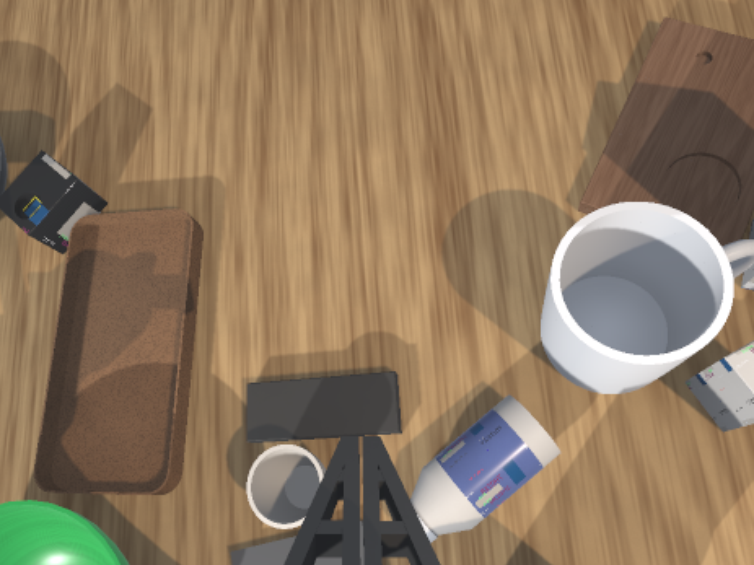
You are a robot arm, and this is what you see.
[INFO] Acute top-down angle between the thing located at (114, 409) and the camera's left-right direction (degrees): 90
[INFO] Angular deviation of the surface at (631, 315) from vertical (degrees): 90
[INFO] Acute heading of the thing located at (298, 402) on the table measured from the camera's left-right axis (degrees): 4
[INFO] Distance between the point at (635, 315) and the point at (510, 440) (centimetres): 13.8
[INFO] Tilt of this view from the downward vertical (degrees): 19
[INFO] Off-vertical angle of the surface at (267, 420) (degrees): 90
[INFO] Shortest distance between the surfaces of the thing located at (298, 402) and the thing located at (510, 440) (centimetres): 3.1
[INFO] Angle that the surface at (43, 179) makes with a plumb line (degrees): 90
